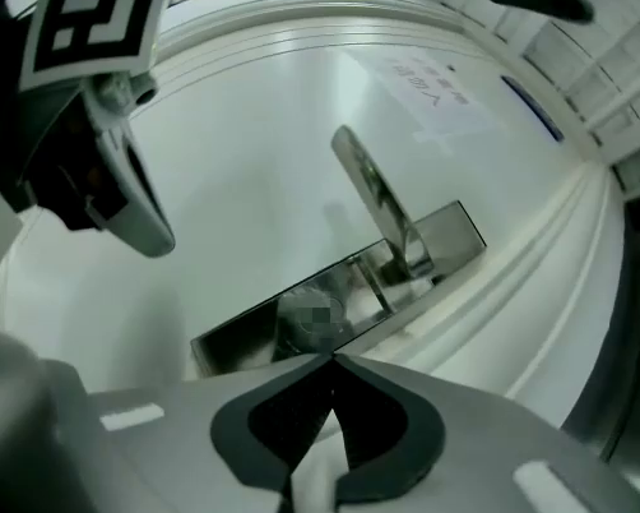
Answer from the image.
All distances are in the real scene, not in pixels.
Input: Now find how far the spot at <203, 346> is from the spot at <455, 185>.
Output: approx. 33.5 cm
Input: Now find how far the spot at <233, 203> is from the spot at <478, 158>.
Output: approx. 34.3 cm
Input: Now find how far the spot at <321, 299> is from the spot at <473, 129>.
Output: approx. 36.8 cm
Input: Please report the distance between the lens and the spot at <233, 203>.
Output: approx. 20.0 cm
